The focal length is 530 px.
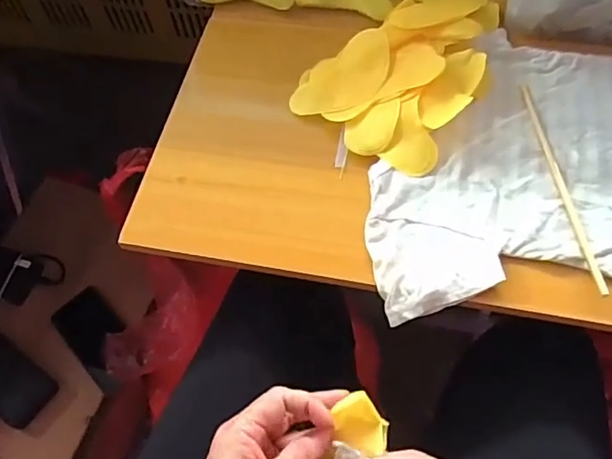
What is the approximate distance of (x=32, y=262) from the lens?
0.79 m

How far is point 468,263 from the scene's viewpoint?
0.43 m

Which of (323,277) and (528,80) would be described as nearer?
(323,277)

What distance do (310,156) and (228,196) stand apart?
0.292 feet

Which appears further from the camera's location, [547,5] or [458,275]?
[547,5]

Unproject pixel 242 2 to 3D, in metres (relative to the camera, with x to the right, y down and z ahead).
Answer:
(-0.073, -0.263, 0.606)

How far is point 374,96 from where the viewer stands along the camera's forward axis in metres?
0.52

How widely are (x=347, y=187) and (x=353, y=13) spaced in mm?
232

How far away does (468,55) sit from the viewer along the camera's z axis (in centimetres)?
52.1

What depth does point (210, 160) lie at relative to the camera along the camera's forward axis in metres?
0.52

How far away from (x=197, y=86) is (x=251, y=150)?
102 mm

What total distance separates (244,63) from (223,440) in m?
0.40

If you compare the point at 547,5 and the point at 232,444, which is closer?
the point at 232,444

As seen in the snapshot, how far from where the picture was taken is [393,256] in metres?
0.45

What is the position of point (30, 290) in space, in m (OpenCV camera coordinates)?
(-0.412, 0.091, 0.786)

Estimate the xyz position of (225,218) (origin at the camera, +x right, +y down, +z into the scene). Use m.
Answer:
(-0.075, -0.011, 0.488)

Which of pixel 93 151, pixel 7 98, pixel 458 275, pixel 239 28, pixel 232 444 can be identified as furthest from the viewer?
pixel 93 151

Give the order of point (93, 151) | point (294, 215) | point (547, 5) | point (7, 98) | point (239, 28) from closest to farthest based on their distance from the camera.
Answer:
1. point (294, 215)
2. point (547, 5)
3. point (239, 28)
4. point (7, 98)
5. point (93, 151)

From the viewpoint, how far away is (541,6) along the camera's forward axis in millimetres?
541

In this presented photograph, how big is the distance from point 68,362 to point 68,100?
0.59 meters

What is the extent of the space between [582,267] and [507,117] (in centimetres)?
16.5

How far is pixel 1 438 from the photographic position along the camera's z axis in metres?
0.70

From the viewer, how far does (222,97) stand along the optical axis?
55.7cm
